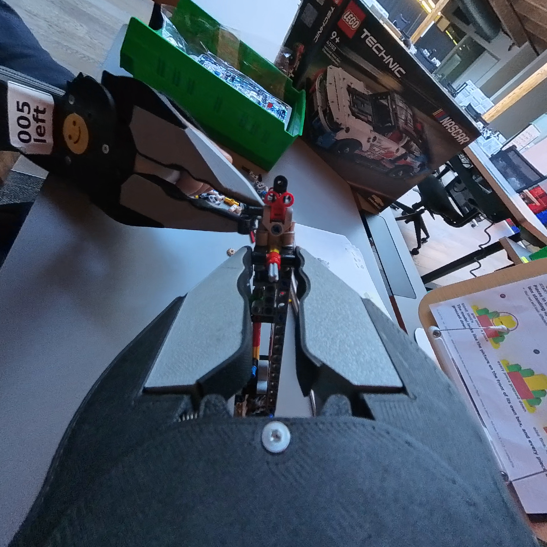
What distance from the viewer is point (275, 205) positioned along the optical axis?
12.8 centimetres

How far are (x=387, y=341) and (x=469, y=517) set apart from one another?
0.041 meters

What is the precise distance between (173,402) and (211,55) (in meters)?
0.637

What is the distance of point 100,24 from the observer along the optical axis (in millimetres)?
1516

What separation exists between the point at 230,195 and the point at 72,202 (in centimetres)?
24.2

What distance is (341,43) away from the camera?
49.6 centimetres

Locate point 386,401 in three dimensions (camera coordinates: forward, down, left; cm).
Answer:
(6.0, 3.2, -2.8)

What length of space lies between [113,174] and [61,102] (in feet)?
0.195

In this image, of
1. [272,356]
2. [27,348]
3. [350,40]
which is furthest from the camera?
[350,40]

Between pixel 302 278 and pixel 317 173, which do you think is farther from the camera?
pixel 317 173

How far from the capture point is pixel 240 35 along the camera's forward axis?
475mm

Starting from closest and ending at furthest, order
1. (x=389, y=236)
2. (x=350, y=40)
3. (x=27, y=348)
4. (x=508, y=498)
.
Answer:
(x=508, y=498), (x=27, y=348), (x=350, y=40), (x=389, y=236)

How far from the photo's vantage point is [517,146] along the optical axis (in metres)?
2.902

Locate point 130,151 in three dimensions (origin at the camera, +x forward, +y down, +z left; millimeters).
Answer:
(166, -84, 99)

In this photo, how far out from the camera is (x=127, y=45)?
0.347 metres

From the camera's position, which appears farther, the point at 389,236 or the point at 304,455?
the point at 389,236

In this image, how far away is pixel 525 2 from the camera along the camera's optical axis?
4725 mm

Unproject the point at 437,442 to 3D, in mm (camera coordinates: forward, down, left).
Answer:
(53, 37, -36)

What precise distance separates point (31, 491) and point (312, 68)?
2.512ft

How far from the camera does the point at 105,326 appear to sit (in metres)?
0.234

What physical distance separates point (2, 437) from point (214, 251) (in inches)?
9.77

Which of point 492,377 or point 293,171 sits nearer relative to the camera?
point 492,377

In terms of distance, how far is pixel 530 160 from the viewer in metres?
3.126
